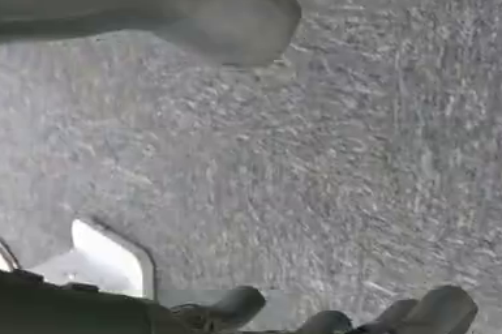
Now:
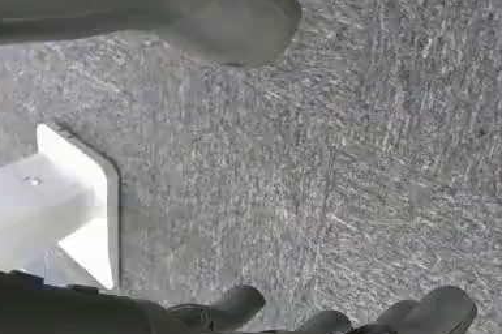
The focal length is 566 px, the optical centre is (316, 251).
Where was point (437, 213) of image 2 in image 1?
[478, 269]
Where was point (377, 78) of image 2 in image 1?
[402, 141]
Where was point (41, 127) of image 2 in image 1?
[75, 223]
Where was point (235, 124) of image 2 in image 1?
[264, 201]
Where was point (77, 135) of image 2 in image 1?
[111, 227]
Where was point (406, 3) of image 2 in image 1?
[424, 66]
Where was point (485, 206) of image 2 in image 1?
out of view
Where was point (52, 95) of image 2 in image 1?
[86, 192]
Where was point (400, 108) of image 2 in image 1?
[429, 168]
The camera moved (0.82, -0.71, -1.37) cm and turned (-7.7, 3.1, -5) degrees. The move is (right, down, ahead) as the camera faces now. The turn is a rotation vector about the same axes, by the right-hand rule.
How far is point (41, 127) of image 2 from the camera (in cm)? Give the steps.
In image 1: (75, 223)
Lens distortion: small
Corrected for the turn = (75, 223) rotated by (7.7, -3.1, 5) degrees = (40, 121)
Parallax in y = 121 − 127 = -6 px, too small to triangulate
Estimated depth ≈ 109.9 cm
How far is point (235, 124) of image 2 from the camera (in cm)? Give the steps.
In image 1: (264, 201)
Lens distortion: small
Corrected for the turn = (264, 201) rotated by (7.7, -3.1, 5) degrees = (240, 117)
Parallax in y = 117 − 124 = -7 px, too small to triangulate
Estimated depth ≈ 79.1 cm
